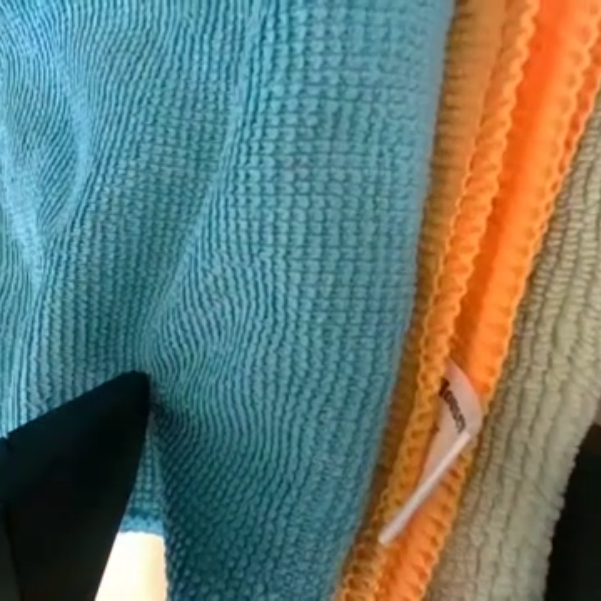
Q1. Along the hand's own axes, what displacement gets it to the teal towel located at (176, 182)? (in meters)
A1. left: 0.03 / up: 0.04 / forward: 0.01

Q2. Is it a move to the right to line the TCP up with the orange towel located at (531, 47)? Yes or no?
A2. Yes

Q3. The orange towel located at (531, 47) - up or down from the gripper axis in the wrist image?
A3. up

